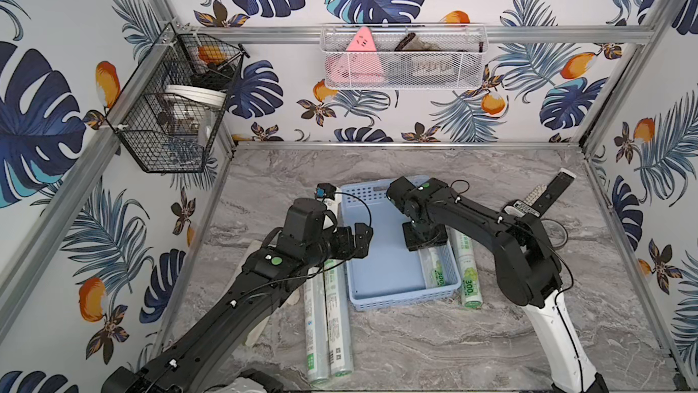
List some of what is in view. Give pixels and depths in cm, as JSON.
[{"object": "white container in wire basket", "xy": [203, 112], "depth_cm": 81.9}]
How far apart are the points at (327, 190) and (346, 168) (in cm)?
46.6
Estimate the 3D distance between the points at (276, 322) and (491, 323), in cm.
50.0
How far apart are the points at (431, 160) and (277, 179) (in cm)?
48.4
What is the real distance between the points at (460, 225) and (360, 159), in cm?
58.7
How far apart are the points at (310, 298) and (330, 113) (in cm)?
59.3
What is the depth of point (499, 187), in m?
1.141
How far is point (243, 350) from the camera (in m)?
0.841
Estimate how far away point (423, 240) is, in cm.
89.0
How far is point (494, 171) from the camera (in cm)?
117.2
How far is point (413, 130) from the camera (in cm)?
125.1
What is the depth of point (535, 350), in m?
0.846
